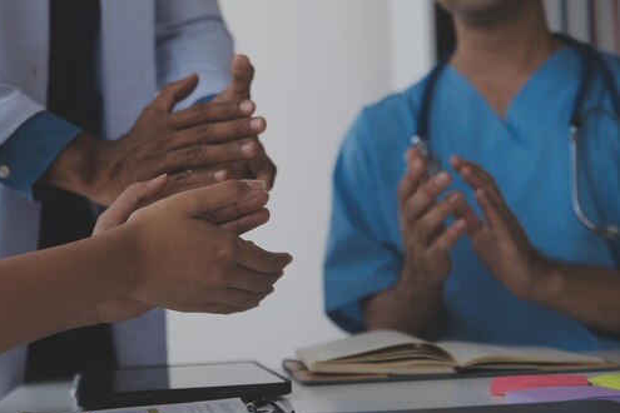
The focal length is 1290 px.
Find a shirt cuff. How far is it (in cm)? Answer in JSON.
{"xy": [26, 153], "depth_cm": 124.7}
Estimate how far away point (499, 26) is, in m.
1.711
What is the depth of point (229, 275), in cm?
98.1
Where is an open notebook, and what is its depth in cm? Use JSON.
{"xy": [434, 356], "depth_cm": 118.1}
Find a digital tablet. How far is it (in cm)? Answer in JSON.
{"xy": [178, 383], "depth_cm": 110.1}
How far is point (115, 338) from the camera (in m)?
1.439
